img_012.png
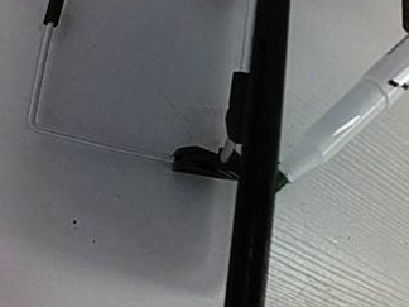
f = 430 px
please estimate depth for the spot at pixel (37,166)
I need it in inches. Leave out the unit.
10.6

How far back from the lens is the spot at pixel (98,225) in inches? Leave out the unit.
10.6

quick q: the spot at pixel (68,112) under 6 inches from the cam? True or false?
false

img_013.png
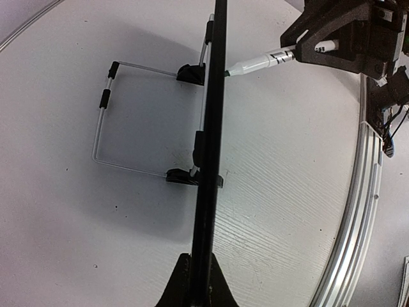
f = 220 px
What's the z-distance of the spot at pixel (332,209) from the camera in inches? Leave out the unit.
13.2

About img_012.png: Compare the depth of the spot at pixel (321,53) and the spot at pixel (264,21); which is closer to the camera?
spot at pixel (264,21)

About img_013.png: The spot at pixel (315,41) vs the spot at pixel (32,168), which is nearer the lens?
spot at pixel (315,41)

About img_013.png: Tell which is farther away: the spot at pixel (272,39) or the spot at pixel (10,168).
spot at pixel (272,39)

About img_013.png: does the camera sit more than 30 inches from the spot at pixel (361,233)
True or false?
false

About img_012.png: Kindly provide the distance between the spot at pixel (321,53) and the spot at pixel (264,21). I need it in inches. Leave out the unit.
10.7

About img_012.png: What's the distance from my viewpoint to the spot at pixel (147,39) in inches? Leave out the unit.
11.8

